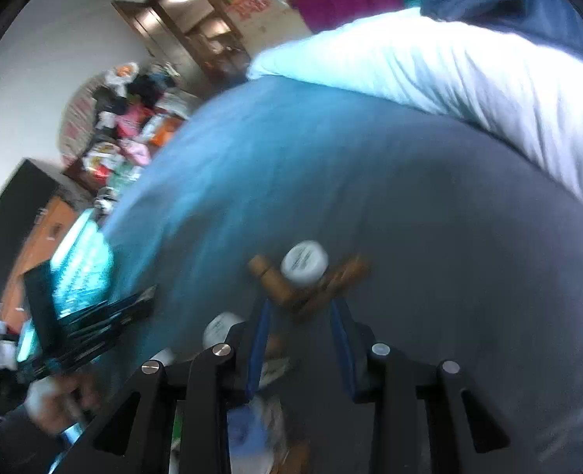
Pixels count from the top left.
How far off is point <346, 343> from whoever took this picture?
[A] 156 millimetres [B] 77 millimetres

B

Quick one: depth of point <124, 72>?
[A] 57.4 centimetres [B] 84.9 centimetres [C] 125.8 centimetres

C

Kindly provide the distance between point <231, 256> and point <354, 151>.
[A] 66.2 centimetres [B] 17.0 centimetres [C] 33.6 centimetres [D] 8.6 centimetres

B

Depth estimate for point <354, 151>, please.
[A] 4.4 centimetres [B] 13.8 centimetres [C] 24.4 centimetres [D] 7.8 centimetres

C

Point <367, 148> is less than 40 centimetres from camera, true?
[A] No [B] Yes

B

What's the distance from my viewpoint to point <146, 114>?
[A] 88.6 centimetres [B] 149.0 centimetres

B

